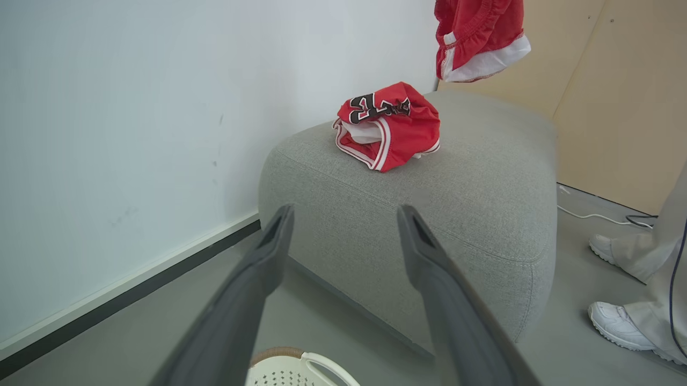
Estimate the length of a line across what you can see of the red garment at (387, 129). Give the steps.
Real size ≈ 12.4 cm
Edges: (375, 93), (399, 165)
Size in the image = sqrt((399 - 375)^2 + (165 - 93)^2) = 76 px
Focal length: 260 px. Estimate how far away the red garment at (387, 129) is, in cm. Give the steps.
Depth = focal length * real size / size in the image = 260 * 12.4 / 76 = 42.4 cm
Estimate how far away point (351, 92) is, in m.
0.855
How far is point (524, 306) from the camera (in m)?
0.346
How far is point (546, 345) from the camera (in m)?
0.580
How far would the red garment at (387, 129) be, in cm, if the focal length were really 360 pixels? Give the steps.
Depth = focal length * real size / size in the image = 360 * 12.4 / 76 = 58.7 cm
